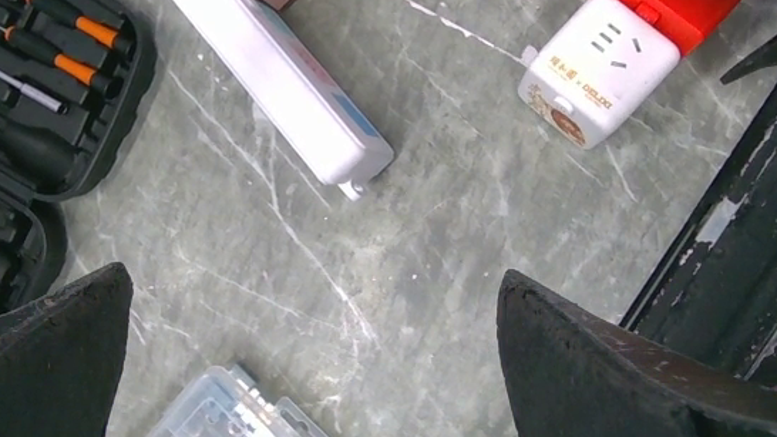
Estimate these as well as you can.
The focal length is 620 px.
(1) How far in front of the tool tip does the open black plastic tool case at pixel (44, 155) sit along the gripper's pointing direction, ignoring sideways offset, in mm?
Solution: Around 219 millimetres
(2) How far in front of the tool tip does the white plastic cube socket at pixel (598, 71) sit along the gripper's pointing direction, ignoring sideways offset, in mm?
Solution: Around 175 millimetres
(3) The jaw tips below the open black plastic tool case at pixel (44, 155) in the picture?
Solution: Yes
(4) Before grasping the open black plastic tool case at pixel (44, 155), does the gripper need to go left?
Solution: Yes
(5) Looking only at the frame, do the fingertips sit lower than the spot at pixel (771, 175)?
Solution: Yes
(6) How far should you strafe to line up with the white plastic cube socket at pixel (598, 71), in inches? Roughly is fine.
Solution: 5 inches right
